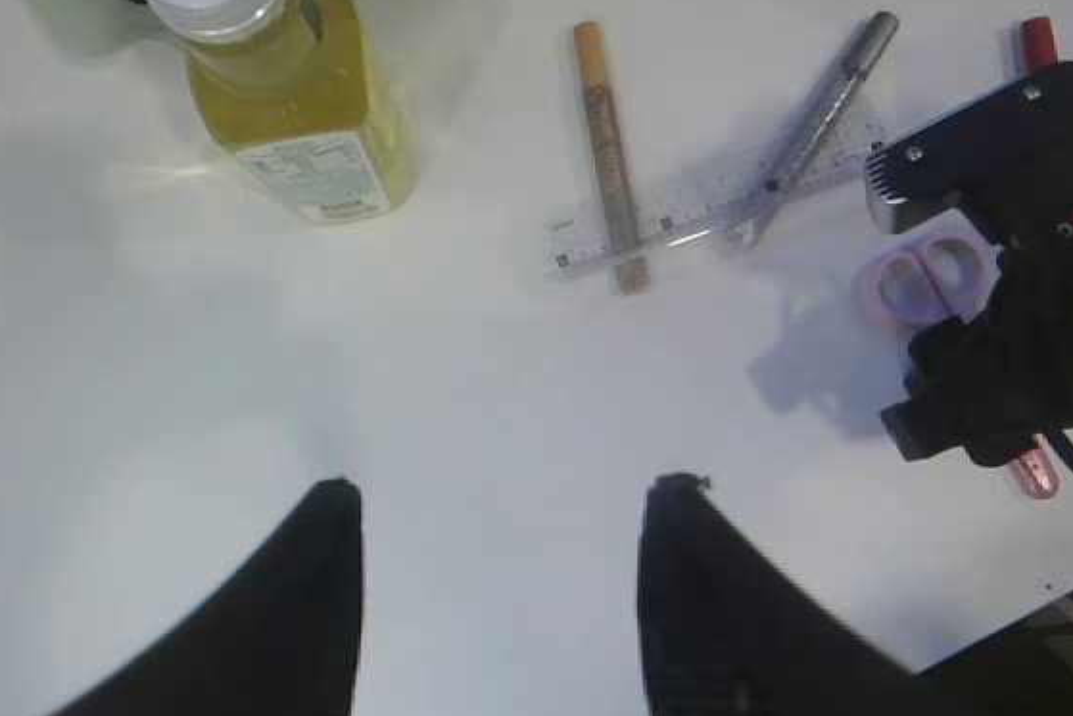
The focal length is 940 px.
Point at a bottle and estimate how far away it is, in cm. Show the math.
Pixel: (292, 95)
Endpoints: (191, 90), (355, 9)
Size in pixels = √((355 − 191)² + (90 − 9)²) = 183 px
Real size ≈ 6.0 cm
Distance = focal length × real size ÷ size in pixels = 940 × 6.0 ÷ 183 = 30.8 cm
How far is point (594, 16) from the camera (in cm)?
45.2
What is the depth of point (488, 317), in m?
0.434
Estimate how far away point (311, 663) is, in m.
0.092
